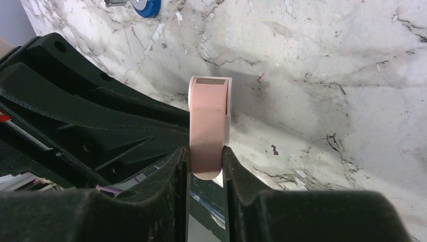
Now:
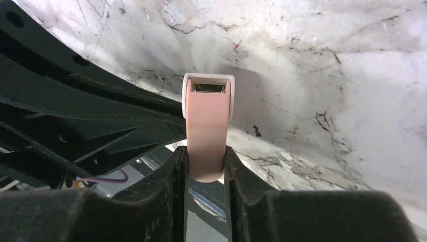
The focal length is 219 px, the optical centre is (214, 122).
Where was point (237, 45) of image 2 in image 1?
[260, 76]
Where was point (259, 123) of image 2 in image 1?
[276, 143]
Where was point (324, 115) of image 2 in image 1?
[333, 137]
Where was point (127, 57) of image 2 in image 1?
[162, 82]
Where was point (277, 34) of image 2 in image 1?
[294, 70]
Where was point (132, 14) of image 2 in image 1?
[172, 48]
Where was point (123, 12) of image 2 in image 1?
[165, 47]
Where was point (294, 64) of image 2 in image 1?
[308, 94]
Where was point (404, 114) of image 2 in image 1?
[401, 137]
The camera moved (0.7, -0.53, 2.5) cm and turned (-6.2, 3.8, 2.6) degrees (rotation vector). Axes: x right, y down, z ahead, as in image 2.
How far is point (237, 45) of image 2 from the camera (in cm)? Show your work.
Same point in image 1: (260, 76)
Lens distortion: small
Corrected for the turn = (260, 76) rotated by (6.2, -3.8, -2.6) degrees = (243, 49)
Disparity in x = 243 - 237 = 6 px, too small to triangulate
Estimated depth ~ 12.4 cm
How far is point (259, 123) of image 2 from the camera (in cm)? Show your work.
Same point in image 1: (276, 143)
Lens distortion: small
Corrected for the turn = (276, 143) rotated by (6.2, -3.8, -2.6) degrees = (261, 117)
Disparity in y = 117 - 123 = -6 px, too small to triangulate
Estimated depth ~ 14.9 cm
